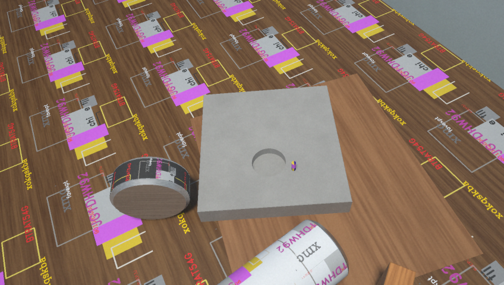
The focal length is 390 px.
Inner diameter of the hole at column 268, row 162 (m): 0.041m
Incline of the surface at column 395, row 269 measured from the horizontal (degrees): 0°
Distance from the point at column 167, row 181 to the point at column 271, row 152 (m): 0.142m
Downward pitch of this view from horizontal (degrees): 53°
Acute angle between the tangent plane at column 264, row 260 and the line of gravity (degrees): 58°
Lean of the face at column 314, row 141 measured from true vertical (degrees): 90°
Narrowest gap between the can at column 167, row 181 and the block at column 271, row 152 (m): 0.009m
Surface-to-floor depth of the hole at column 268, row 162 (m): 0.010m
